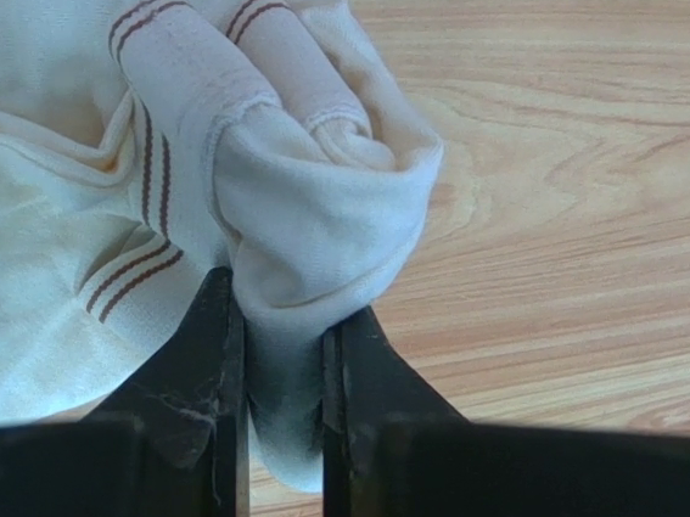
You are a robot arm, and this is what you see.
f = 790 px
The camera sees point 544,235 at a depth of 212 mm.
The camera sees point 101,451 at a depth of 34 mm.
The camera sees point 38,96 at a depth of 127 mm.
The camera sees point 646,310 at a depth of 247 mm.
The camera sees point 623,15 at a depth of 182 mm.
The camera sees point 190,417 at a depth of 83 mm.
